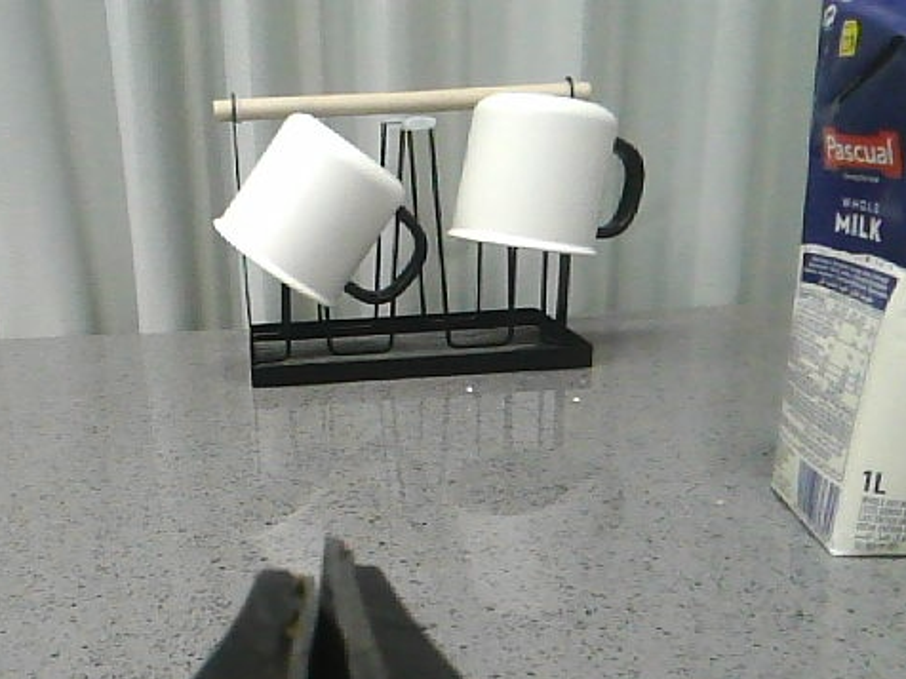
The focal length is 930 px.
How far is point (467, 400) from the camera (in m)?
0.570
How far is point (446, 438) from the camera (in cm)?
50.6
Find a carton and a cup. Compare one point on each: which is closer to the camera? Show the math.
Carton: pixel (849, 455), depth ≈ 34.9 cm
Cup: pixel (307, 213), depth ≈ 55.3 cm
Compare the depths: 34.9 < 55.3
Closer to the camera: carton
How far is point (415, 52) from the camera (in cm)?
72.7
